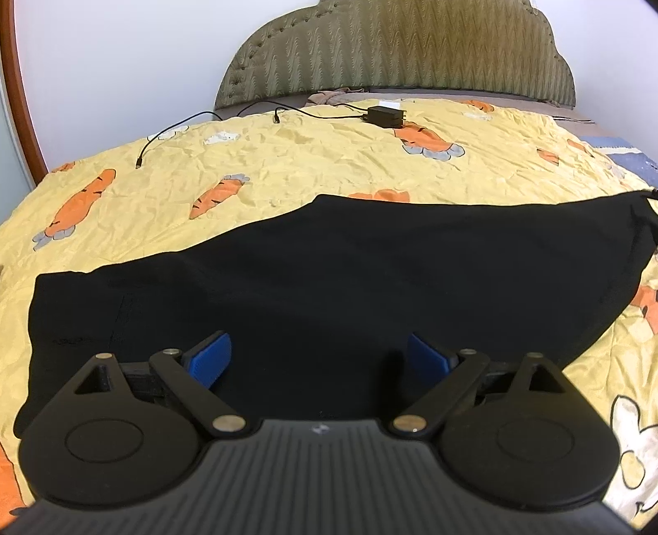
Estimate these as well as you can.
Where in the image can you see the plain black cloth pants? Not visible? Then just say skip.
column 370, row 263

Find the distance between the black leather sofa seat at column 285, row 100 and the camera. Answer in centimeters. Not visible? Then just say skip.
skip

Check whether the camera can see a yellow bedsheet. Reply YES or NO.
YES

